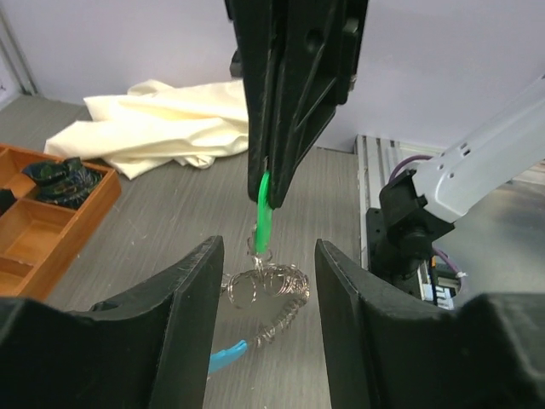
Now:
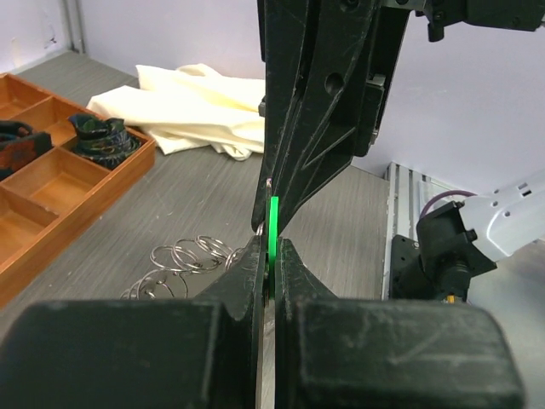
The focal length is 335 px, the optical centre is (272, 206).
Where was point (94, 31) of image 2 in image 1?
[40, 70]
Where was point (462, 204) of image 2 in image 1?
[415, 170]
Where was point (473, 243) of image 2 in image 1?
[425, 208]
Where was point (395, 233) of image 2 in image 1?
[368, 207]
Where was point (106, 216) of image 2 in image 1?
[83, 253]
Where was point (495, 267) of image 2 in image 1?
[453, 227]
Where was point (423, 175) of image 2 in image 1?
[391, 141]
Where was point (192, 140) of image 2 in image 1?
[155, 159]
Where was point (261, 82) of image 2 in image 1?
[210, 85]
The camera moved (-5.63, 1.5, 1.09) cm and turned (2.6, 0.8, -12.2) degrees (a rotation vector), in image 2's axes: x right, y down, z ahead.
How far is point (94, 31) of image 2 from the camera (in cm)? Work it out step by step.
Same point in image 1: (40, 70)
Lens distortion: small
Without the rotation = (40, 70) rotated by (-2.6, -0.8, 12.2) degrees = (70, 41)
Parallax in x = 70 − 94 = -24 px
Pixels from centre = 70 − 272 = -202 px
Depth = (focal length × move right − pixels from centre × move ahead) ÷ parallax = (335 × (-5.63) − (-202) × 1.09) ÷ (-24) = (-1886.05 − (-220.18)) ÷ (-24) = -1665.87 ÷ (-24) = 69.4 cm
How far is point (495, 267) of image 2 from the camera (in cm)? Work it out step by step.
Same point in image 1: (453, 227)
Lens distortion: small
Without the rotation = (453, 227) rotated by (-2.6, -0.8, 12.2) degrees = (438, 279)
Parallax in x = 438 − 495 = -57 px
Pixels from centre = 438 − 272 = 166 px
Depth = (focal length × move right − pixels from centre × move ahead) ÷ parallax = (335 × (-5.63) − 166 × 1.09) ÷ (-57) = (-1886.05 − 180.94) ÷ (-57) = -2066.99 ÷ (-57) = 36.3 cm
